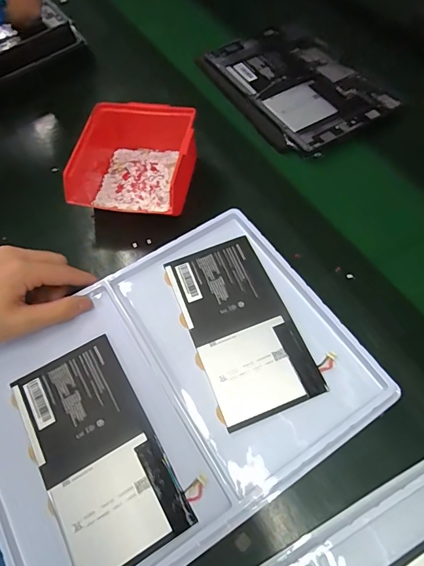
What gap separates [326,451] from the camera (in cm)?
31.5

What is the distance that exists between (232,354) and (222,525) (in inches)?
5.18

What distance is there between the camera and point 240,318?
37.1 cm

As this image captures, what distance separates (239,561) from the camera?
296mm

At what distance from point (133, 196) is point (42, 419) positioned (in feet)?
0.847

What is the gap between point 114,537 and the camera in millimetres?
295

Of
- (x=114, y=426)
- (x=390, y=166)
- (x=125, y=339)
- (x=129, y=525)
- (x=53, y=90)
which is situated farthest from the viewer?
(x=53, y=90)

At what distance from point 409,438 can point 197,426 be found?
174 mm

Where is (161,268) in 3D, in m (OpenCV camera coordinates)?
(-0.051, -0.014, 0.402)

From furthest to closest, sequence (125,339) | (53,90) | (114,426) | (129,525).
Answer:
(53,90)
(125,339)
(114,426)
(129,525)

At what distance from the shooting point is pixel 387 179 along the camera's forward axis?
52.7cm

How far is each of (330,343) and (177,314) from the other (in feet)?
0.470

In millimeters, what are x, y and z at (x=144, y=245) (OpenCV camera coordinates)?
(-75, -42, 442)

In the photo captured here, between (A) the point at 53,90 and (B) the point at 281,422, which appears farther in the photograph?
(A) the point at 53,90

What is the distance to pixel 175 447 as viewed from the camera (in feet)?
1.058

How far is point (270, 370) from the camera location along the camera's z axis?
0.348 m

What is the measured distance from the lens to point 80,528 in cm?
29.8

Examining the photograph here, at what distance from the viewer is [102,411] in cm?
33.7

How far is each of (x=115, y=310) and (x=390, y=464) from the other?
0.272 metres

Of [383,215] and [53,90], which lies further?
[53,90]

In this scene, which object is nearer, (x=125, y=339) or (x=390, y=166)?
(x=125, y=339)

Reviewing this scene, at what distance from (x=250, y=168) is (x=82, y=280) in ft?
0.814

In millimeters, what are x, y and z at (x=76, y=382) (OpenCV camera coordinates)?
(-119, 87, 349)
